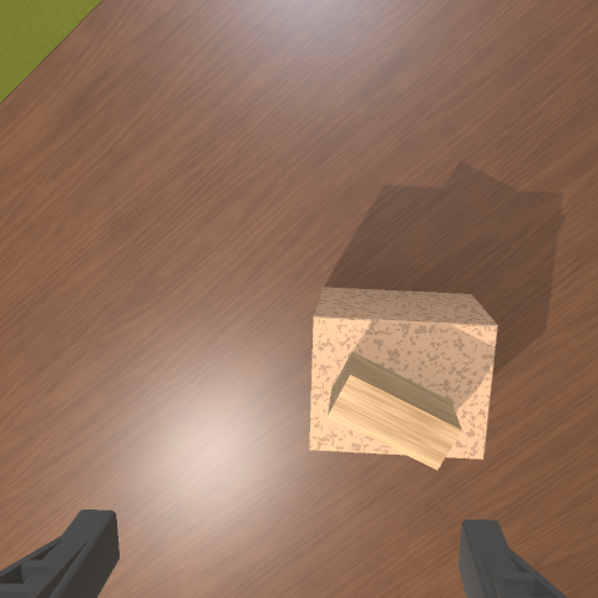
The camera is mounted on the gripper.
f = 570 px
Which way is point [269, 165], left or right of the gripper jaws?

Left, as far as I can tell.

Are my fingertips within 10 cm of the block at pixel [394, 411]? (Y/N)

N

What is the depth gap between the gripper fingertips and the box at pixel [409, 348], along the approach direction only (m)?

Still 0.248 m.

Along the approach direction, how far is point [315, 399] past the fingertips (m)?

Roughly 0.249 m ahead of the tips.

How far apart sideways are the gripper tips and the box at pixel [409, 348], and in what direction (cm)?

It's 5.0 cm to the right.

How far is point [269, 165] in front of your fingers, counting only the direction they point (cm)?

34.6 cm.

